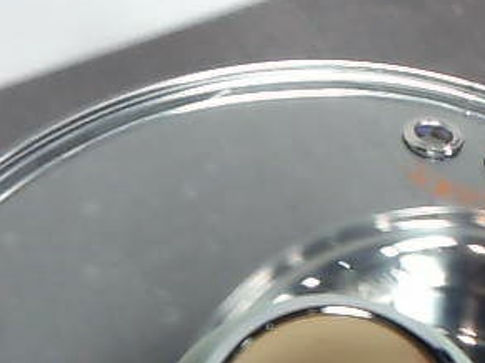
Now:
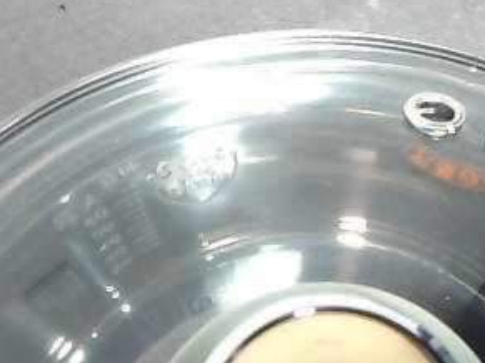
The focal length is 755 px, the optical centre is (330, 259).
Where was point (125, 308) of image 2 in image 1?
hidden
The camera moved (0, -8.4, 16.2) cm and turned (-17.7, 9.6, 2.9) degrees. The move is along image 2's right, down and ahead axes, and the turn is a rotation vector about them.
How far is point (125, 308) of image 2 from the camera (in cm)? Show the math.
Match in image 1: hidden, so can't triangulate
Depth ≈ 20.7 cm
